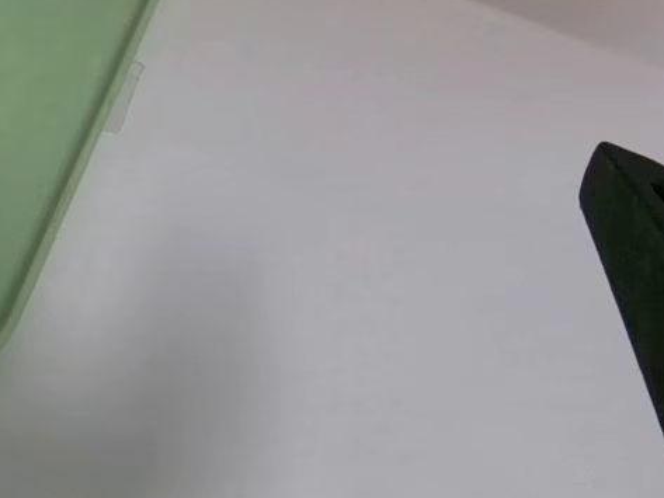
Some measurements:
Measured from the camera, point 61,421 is 24.6 centimetres away.
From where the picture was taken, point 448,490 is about 27.5 centimetres away.
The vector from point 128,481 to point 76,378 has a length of 3.2 centimetres.
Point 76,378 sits 25.2 centimetres from the camera.
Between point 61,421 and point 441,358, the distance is 11.8 centimetres.
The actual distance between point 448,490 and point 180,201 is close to 11.7 centimetres.
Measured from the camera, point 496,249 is 31.8 centimetres away.
